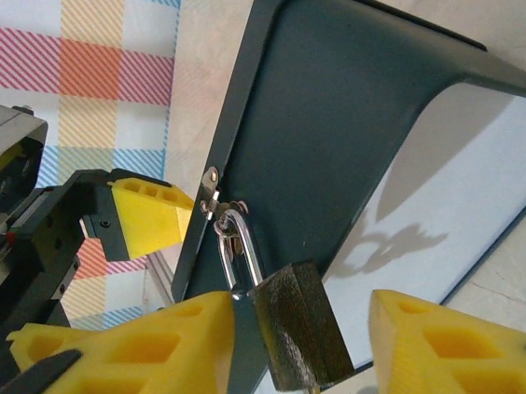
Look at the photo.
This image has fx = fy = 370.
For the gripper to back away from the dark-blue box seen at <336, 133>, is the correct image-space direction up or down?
down
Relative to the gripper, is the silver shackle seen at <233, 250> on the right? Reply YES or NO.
NO.
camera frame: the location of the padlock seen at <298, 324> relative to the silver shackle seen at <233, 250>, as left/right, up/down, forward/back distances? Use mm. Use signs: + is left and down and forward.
[-23, +9, -46]
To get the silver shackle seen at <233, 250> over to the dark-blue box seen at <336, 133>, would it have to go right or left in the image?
right
